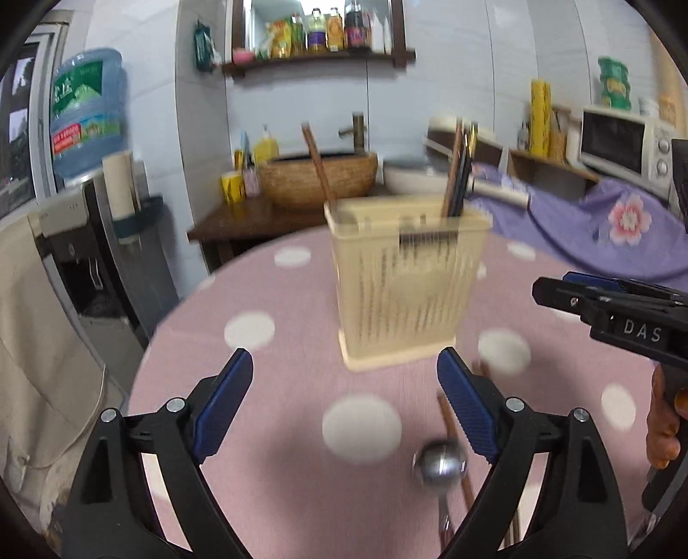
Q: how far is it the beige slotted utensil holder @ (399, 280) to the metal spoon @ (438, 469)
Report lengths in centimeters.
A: about 15.7 centimeters
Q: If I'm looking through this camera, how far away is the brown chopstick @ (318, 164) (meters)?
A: about 0.225 meters
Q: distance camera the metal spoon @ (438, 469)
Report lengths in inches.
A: about 5.9 inches
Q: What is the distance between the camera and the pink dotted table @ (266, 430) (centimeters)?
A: about 20.6 centimeters
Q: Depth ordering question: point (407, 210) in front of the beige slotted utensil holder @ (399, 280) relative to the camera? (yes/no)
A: no
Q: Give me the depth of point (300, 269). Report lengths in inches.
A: about 17.9 inches
